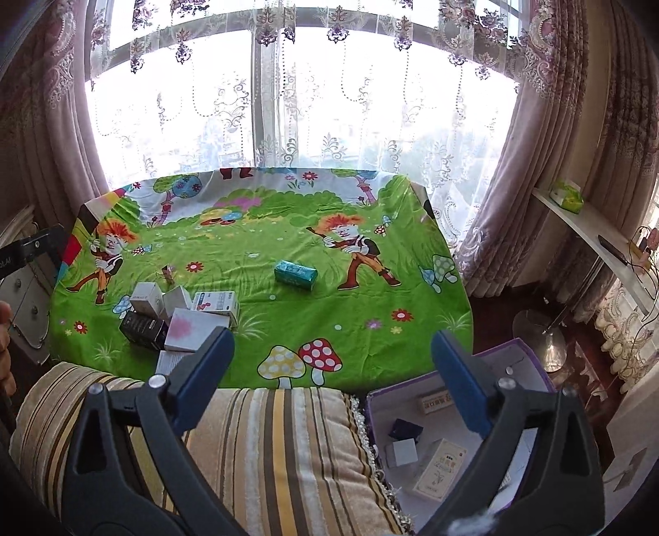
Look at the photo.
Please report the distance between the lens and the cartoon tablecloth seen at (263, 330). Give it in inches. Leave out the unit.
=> 14.3
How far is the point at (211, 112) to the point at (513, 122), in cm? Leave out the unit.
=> 105.5
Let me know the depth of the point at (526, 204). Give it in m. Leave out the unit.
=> 0.784
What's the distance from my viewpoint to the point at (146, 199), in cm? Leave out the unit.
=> 60.9
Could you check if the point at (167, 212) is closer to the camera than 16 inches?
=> no
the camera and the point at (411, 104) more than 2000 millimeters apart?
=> no
